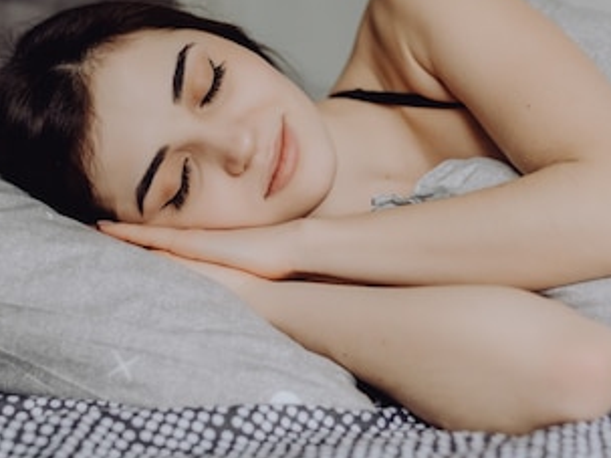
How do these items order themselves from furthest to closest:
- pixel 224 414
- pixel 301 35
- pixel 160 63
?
1. pixel 301 35
2. pixel 160 63
3. pixel 224 414

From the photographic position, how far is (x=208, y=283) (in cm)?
100

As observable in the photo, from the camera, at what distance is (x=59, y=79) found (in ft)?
3.69

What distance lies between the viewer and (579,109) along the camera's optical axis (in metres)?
1.05

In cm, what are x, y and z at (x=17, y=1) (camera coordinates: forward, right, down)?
(196, -49, -39)

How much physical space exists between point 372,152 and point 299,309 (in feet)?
1.03

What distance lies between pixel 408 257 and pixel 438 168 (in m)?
0.14

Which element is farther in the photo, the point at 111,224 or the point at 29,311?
the point at 111,224

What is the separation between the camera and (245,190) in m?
1.10

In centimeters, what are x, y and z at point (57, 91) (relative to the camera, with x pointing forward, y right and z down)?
(112, -24, -13)

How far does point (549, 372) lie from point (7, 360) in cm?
44

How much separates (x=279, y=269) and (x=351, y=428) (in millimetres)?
204

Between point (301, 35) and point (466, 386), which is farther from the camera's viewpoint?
point (301, 35)

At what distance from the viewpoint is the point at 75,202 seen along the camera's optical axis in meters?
1.15

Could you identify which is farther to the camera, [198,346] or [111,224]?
[111,224]

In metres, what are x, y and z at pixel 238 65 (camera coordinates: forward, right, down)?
(1.14, -0.07, -0.16)

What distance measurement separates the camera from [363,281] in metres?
1.06

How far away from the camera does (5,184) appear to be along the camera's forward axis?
3.68ft

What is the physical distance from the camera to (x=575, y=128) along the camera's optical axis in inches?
41.1

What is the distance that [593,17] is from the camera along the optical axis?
1.33 m

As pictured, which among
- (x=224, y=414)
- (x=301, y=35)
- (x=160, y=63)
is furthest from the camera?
(x=301, y=35)

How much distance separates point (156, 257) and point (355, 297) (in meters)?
0.18

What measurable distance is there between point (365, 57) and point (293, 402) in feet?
1.83
